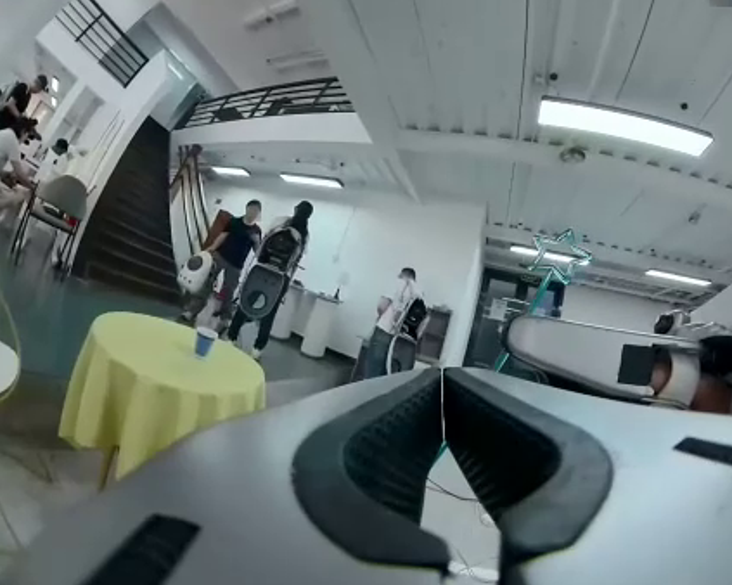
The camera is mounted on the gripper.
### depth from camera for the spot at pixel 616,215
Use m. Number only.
2.069

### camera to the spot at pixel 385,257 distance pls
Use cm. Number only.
351.3

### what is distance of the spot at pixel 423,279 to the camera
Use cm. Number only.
324.5

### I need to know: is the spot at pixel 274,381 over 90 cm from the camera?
Yes

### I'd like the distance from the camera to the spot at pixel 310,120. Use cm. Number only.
286.3

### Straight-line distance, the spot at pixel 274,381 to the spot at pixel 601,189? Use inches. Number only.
138.9

